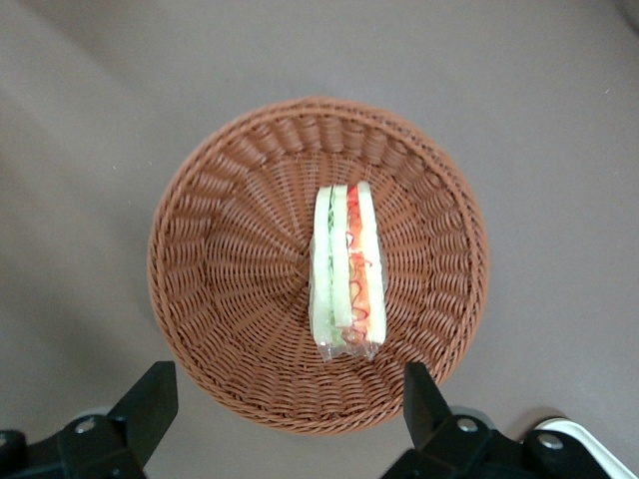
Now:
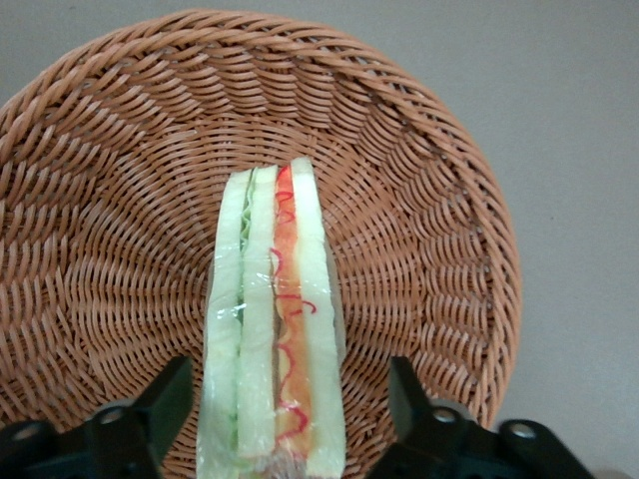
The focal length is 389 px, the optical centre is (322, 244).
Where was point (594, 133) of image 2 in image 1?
[549, 178]
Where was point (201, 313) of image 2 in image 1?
[290, 273]
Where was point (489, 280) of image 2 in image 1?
[470, 263]
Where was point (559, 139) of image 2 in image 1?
[525, 180]
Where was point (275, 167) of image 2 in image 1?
[346, 186]
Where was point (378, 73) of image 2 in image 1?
[413, 138]
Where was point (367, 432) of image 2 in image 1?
[388, 359]
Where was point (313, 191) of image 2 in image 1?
[370, 202]
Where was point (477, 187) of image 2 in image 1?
[466, 207]
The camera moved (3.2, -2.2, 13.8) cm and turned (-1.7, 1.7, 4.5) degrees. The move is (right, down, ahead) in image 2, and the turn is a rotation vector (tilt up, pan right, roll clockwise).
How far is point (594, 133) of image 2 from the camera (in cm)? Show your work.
Match in image 1: (549, 178)
Lens distortion: small
Corrected for the turn = (549, 178) rotated by (1.7, -1.7, -4.5) degrees = (529, 150)
Disparity in x = 529 - 594 = -65 px
Pixels from centre = 529 - 322 = 207 px
Depth = (focal length * move right - pixels from centre * move ahead) / disparity = (389 * 3.2 - 207 * 13.8) / (-65) = (1244.8 - 2856.6) / (-65) = -1611.8 / (-65) = 24.8 cm
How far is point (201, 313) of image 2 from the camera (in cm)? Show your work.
Match in image 1: (290, 273)
Lens distortion: small
Corrected for the turn = (290, 273) rotated by (1.7, -1.7, -4.5) degrees = (280, 264)
Disparity in x = 280 - 201 = 79 px
Pixels from centre = 280 - 322 = -42 px
Depth = (focal length * move right - pixels from centre * move ahead) / disparity = (389 * 3.2 - (-42) * 13.8) / 79 = (1244.8 - (-579.6)) / 79 = 1824.4 / 79 = 23.1 cm
